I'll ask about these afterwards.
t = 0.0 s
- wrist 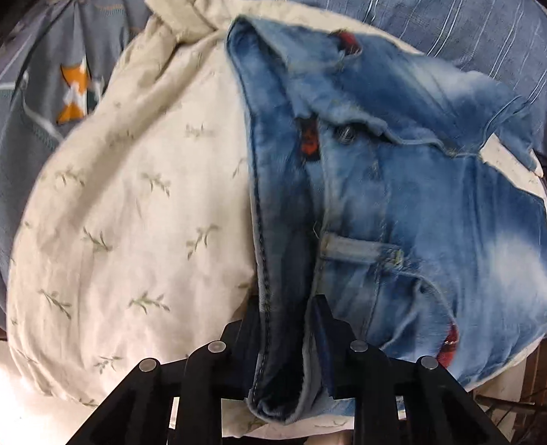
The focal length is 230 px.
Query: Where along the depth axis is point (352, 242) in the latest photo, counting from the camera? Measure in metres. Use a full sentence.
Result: The estimated depth of point (352, 242) in the latest photo from the camera is 0.099 metres.
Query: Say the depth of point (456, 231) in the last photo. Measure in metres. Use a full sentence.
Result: The depth of point (456, 231) in the last photo is 0.111 metres.
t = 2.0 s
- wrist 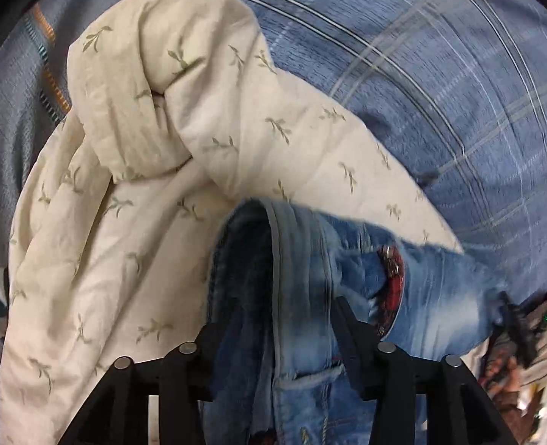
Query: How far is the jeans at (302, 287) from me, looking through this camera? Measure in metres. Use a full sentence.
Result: The range from the camera to the jeans at (302, 287) is 0.103 metres.
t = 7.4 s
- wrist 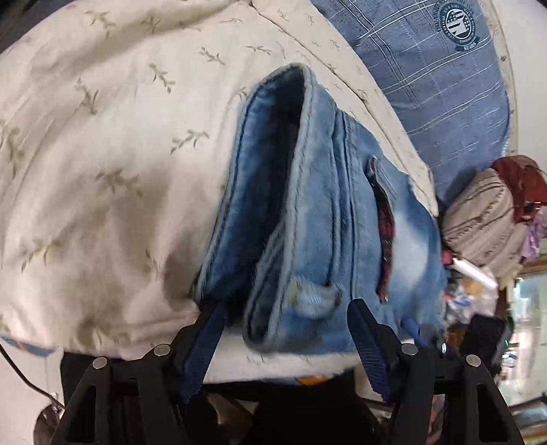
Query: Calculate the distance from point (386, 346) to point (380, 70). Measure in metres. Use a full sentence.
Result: Point (380, 70) lies at a distance from point (386, 346) of about 0.655 metres.
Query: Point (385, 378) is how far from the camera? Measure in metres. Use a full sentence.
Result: Point (385, 378) sits 0.058 metres from the camera.
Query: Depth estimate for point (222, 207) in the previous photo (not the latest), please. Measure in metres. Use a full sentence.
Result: From the lens, point (222, 207) in the previous photo (not the latest) is about 0.147 metres away.
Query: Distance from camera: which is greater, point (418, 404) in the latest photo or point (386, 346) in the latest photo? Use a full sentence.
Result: Between point (418, 404) in the latest photo and point (386, 346) in the latest photo, the more distant from the lens is point (386, 346) in the latest photo.
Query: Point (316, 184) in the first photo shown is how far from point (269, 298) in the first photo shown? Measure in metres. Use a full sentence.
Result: The straight-line distance between point (269, 298) in the first photo shown and point (316, 184) in the first photo shown is 0.056 metres.
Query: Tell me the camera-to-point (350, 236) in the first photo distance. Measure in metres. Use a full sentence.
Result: Point (350, 236) in the first photo lies at roughly 0.101 metres from the camera.
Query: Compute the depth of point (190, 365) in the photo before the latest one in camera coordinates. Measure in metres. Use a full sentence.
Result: From where the picture was taken, point (190, 365) in the photo before the latest one is about 0.061 metres away.
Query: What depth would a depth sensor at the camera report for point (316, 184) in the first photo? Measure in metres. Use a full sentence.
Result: The depth of point (316, 184) in the first photo is 0.108 metres.
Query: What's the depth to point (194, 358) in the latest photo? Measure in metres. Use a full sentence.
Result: Point (194, 358) in the latest photo has a depth from the camera of 0.071 metres.
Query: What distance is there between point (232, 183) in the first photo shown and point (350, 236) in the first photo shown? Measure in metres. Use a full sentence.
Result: The real-world distance between point (232, 183) in the first photo shown and point (350, 236) in the first photo shown is approximately 0.059 metres.
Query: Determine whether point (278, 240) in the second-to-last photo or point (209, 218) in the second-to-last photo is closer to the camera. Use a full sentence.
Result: Of the two, point (278, 240) in the second-to-last photo and point (209, 218) in the second-to-last photo, the one nearest the camera is point (278, 240) in the second-to-last photo.
